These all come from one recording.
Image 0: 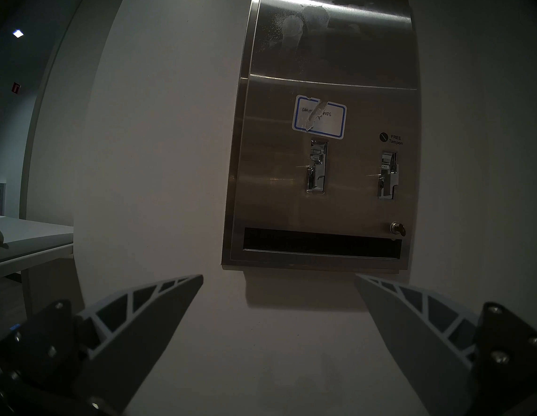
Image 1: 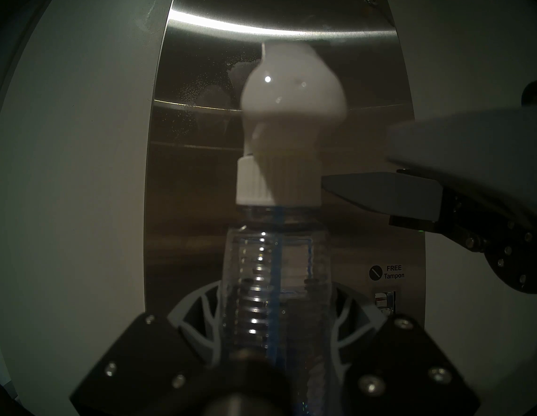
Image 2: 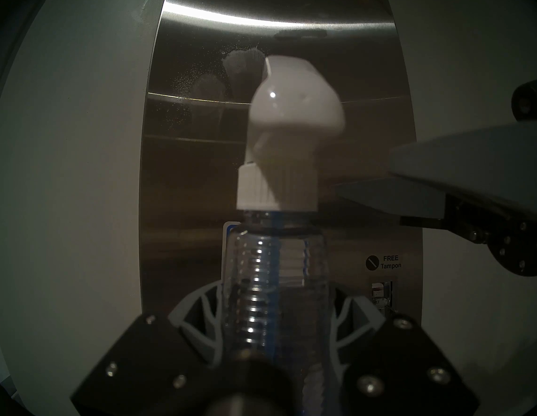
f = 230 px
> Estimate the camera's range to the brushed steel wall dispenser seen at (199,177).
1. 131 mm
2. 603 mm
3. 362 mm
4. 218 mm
4. 218 mm
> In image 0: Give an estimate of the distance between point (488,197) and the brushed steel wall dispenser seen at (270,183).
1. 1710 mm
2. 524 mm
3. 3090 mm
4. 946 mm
2. 524 mm
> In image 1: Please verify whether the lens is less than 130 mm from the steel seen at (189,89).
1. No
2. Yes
1. No
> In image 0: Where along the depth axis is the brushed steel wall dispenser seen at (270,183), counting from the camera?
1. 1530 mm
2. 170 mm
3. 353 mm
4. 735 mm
3. 353 mm
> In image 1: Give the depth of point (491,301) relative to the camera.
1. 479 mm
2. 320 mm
2. 320 mm
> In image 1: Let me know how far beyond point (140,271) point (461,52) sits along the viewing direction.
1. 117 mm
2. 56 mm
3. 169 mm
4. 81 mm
3. 169 mm
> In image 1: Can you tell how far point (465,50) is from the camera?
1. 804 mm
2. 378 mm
2. 378 mm
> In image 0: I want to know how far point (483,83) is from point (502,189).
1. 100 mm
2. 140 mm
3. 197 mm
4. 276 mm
4. 276 mm
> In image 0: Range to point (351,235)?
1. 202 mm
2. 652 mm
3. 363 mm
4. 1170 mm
3. 363 mm
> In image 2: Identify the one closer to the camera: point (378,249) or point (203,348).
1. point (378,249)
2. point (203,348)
2. point (203,348)
